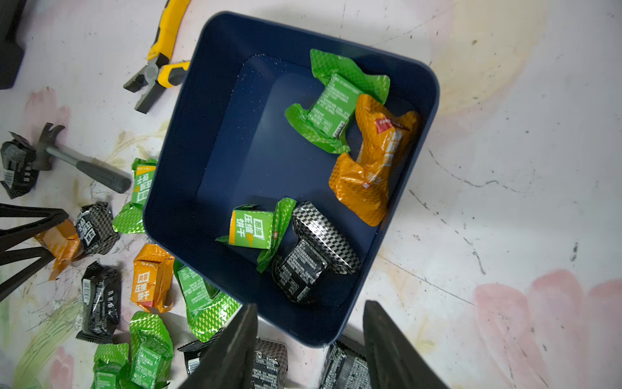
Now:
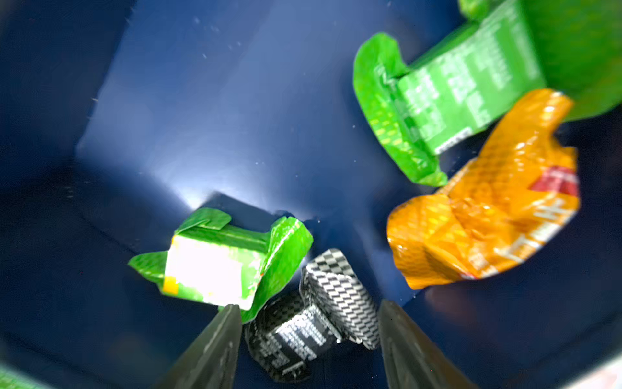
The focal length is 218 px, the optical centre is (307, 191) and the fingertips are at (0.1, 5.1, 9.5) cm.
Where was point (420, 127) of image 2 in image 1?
[322, 129]
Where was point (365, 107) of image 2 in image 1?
[299, 131]
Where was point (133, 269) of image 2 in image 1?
[216, 243]
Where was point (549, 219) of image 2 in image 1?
[389, 141]
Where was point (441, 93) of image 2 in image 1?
[324, 113]
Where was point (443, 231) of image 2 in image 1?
[348, 168]
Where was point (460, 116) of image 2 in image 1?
[336, 118]
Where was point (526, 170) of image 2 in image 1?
[371, 126]
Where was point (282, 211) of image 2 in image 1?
[283, 196]
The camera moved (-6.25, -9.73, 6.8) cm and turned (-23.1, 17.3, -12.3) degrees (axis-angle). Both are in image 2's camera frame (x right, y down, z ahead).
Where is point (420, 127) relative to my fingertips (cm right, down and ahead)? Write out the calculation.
Match in image 1: (322, 129)
Lens distortion: small
Without the rotation = (322, 129) rotated by (23.1, -17.3, 12.3) degrees = (278, 11)
Disparity in x = 278 - 420 = -142 px
Pixels from centre = 278 - 307 = -29 px
Depth = (focal length * move right - pixels from centre * move ahead) / disparity = (218 * (-6.25) - (-29) * 6.8) / (-142) = (-1362.5 - (-197.2)) / (-142) = -1165.3 / (-142) = 8.2 cm
Right of the camera ≈ 4.2 cm
Down from the camera ≈ -2.2 cm
Offset = (right, down, depth) - fingertips = (4.2, -2.2, 8.2) - (0.1, 5.1, 9.5) = (4.1, -7.3, -1.3) cm
Between the fingers? no
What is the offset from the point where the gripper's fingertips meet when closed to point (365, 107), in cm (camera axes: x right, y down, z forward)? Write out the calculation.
Match in image 1: (299, 131)
Lens distortion: small
Without the rotation = (299, 131) rotated by (23.1, -17.3, 12.3) degrees = (248, 1)
Disparity in x = 248 - 365 = -117 px
Pixels from centre = 248 - 307 = -59 px
Depth = (focal length * move right - pixels from centre * move ahead) / disparity = (218 * (-6.25) - (-59) * 6.8) / (-117) = (-1362.5 - (-401.2)) / (-117) = -961.3 / (-117) = 8.2 cm
Right of the camera ≈ 2.2 cm
Down from the camera ≈ -2.9 cm
Offset = (right, down, depth) - fingertips = (2.2, -2.9, 8.2) - (0.1, 5.1, 9.5) = (2.1, -8.0, -1.3) cm
Between the fingers? no
